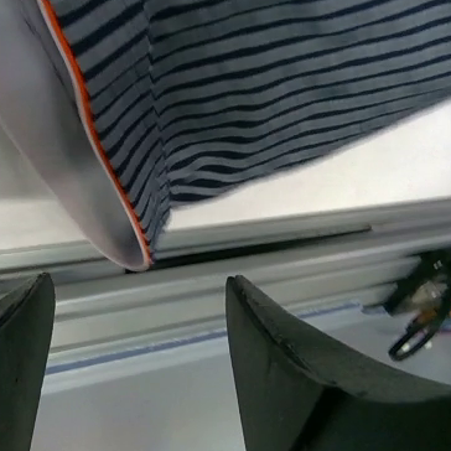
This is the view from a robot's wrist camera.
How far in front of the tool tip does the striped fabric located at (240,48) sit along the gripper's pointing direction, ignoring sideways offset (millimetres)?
~49 mm
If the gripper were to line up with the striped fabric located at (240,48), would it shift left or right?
right
